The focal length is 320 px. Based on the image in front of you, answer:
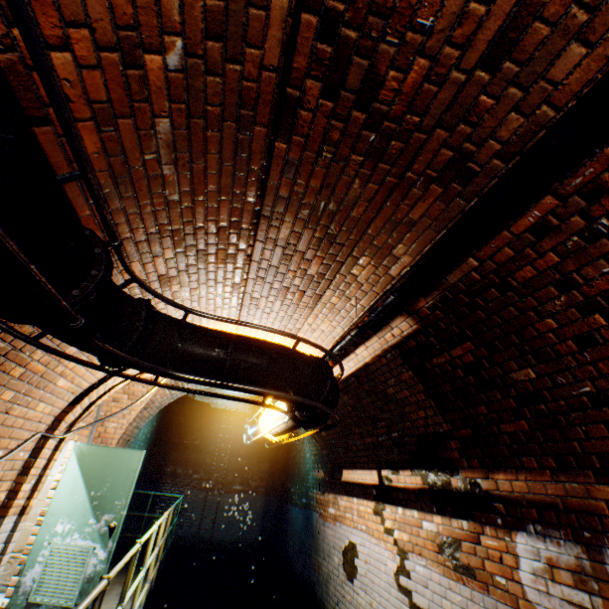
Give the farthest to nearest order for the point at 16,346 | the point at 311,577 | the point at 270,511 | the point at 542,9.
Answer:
the point at 270,511
the point at 311,577
the point at 16,346
the point at 542,9

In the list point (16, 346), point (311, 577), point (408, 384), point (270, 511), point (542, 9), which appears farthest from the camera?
point (270, 511)

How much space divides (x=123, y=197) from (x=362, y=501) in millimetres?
5580

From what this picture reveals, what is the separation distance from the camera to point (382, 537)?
14.9 feet

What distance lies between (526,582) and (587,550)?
663mm

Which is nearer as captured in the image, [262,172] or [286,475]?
[262,172]

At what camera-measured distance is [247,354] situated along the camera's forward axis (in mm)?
2500

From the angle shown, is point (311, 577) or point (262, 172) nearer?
point (262, 172)

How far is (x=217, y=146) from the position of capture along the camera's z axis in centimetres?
200

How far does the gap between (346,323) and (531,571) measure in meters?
2.65

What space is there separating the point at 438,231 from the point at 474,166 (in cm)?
53

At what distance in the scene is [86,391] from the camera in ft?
12.5

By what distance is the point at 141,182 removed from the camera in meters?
2.05

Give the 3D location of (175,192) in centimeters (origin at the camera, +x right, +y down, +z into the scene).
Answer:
(-91, -79, 223)

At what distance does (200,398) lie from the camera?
25.9 metres

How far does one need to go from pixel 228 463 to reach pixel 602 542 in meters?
11.1

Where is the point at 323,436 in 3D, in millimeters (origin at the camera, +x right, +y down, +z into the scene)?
(408, 2875, 6887)

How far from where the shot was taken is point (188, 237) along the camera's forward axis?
270 cm

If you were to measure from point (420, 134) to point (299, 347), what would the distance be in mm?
3681

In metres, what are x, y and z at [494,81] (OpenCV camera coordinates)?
(0.93, -1.09, 1.59)

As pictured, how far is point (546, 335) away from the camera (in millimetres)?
2260

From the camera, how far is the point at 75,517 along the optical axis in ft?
14.7

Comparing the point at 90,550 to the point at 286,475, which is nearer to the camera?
the point at 90,550
